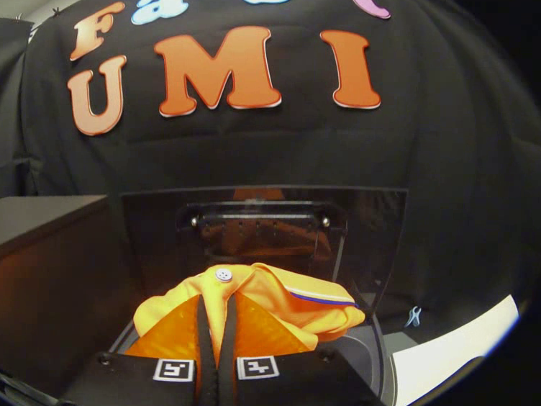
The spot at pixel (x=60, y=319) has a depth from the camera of 16.1 centimeters.
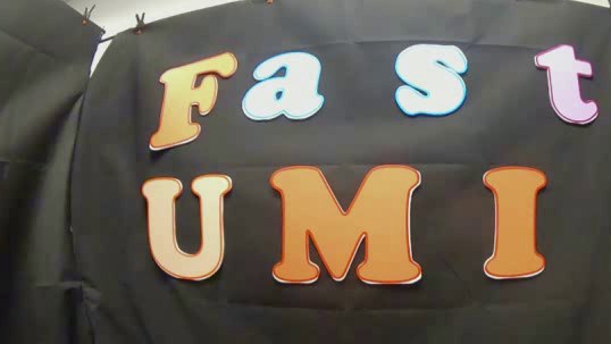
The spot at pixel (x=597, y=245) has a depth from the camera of 71.1 centimeters.
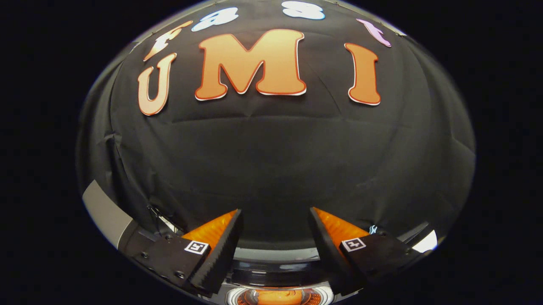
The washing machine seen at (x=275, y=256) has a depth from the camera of 50.4 centimeters.
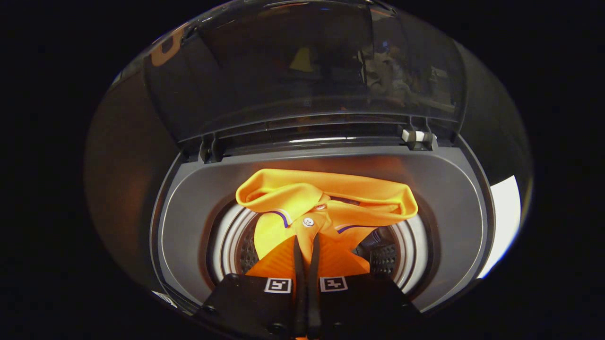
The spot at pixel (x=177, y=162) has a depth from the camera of 15.7 centimeters.
